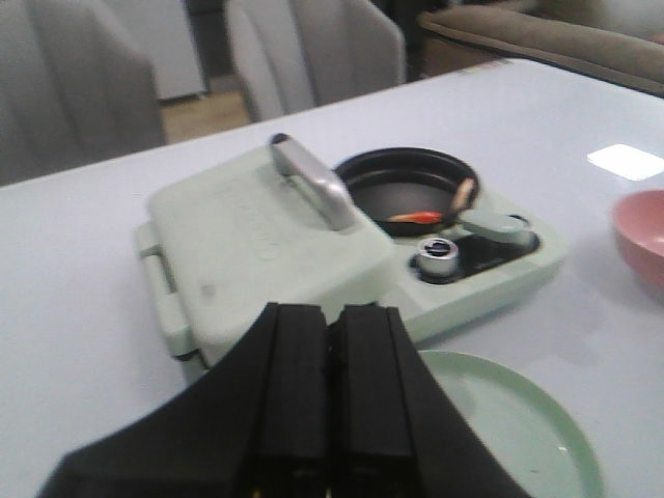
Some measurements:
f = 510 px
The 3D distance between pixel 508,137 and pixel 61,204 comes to 68cm.
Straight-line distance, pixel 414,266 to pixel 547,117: 54cm.
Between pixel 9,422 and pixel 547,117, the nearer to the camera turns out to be pixel 9,422.
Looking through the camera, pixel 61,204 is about 72cm away.
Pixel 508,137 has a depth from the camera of 81cm.
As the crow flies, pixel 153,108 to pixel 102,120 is 17cm.
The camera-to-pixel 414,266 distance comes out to 46cm.
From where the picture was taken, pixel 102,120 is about 144cm away.
